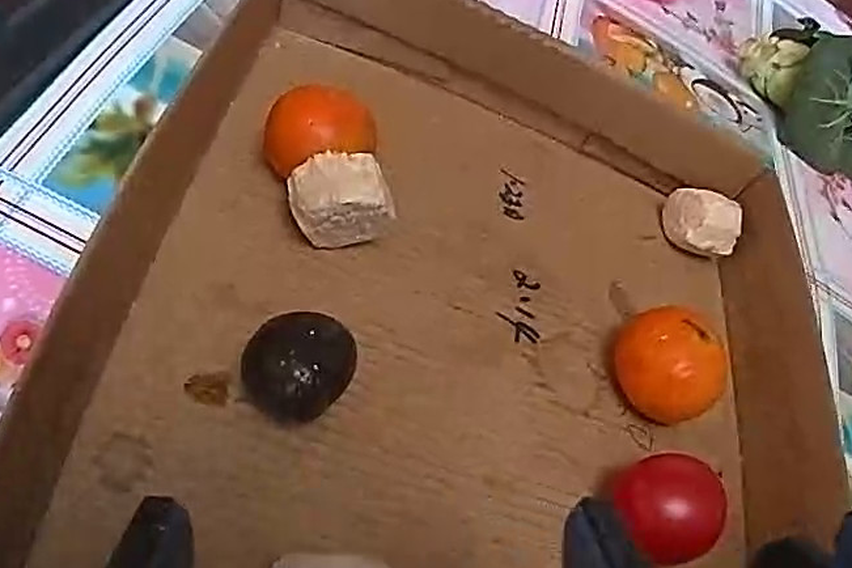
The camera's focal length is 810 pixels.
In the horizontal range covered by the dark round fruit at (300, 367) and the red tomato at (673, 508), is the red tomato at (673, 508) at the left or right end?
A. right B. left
A
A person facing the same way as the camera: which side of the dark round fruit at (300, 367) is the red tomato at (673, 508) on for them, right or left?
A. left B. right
B
